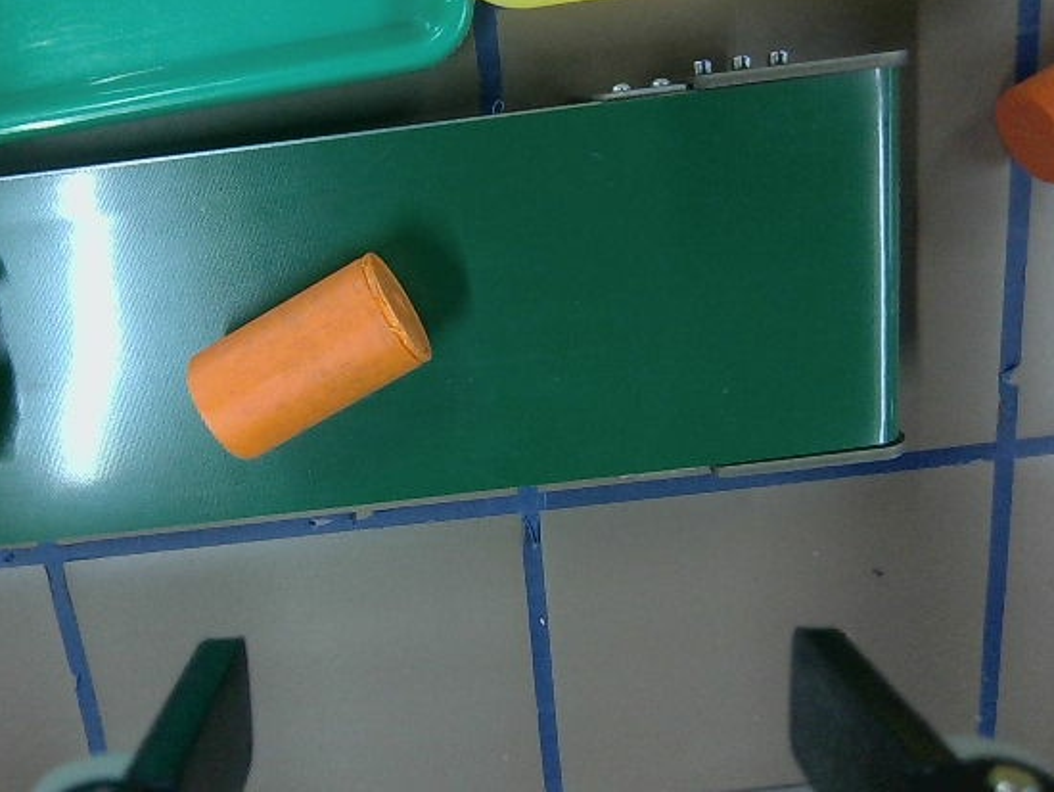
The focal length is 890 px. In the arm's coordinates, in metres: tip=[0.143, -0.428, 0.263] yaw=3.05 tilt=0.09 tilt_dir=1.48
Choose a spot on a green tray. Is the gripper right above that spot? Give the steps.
Green tray: at (25, 4)
Spot straight below the gripper: (478, 374)
Error right in the picture ≈ -0.189 m
Error up in the picture ≈ 0.152 m
Picture right, in the arm's axes = (cos(yaw), sin(yaw)) = (cos(3.05), sin(3.05)) = (-0.996, 0.091)
Picture up, in the arm's axes = (-sin(yaw), cos(yaw)) = (-0.091, -0.996)
Move = error right * picture right + error up * picture up = -0.189 * (-0.996, 0.091) + 0.152 * (-0.091, -0.996) = (0.174, -0.169) m
New position = tip + move = (0.143, -0.428) + (0.174, -0.169) = (0.317, -0.597) m
Length of the move = sqrt(0.174^2 + (-0.169)^2) = 0.243 m
Lined up (within 0.02 m)? 0.243 >= 0.02, so no
